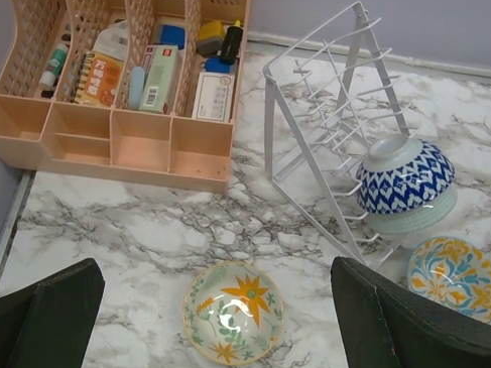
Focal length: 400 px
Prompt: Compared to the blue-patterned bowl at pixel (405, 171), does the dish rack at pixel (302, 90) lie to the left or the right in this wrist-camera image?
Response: left

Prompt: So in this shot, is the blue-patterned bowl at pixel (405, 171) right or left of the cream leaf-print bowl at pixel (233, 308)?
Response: right

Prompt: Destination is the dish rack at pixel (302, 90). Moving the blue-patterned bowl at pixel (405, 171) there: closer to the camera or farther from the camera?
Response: farther

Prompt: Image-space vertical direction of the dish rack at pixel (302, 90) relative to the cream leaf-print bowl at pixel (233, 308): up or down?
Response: up

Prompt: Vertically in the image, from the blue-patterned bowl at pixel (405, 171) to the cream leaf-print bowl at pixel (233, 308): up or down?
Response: down

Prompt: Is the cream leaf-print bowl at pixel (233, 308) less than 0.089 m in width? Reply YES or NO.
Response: NO

